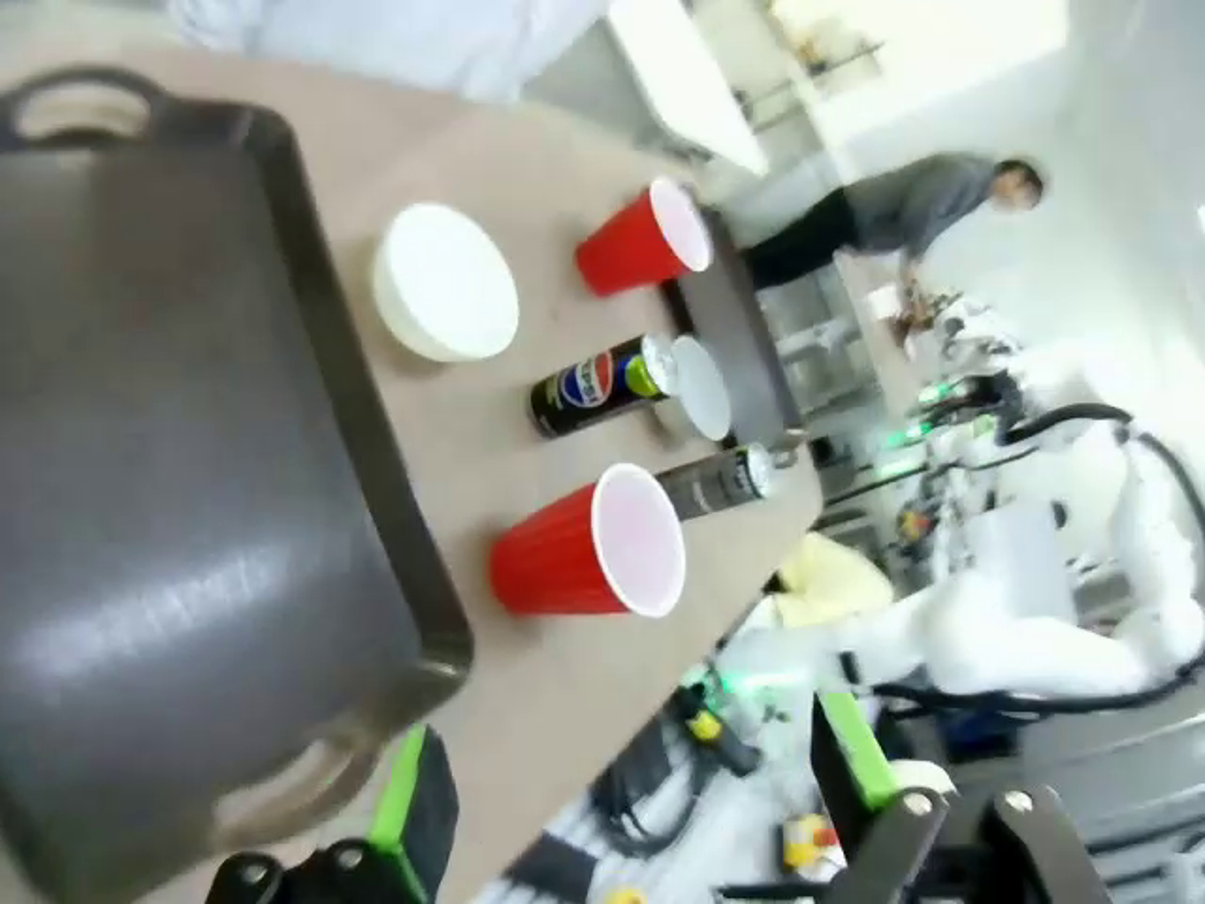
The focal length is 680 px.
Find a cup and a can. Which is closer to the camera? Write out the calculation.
Cup: pixel (654, 243), depth ≈ 60.3 cm
Can: pixel (633, 375), depth ≈ 47.7 cm
Depths: 47.7 < 60.3
Closer: can
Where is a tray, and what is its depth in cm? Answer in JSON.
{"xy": [228, 597], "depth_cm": 29.4}
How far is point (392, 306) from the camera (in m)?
0.40
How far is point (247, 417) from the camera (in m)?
0.33
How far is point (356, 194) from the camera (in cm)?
44.2
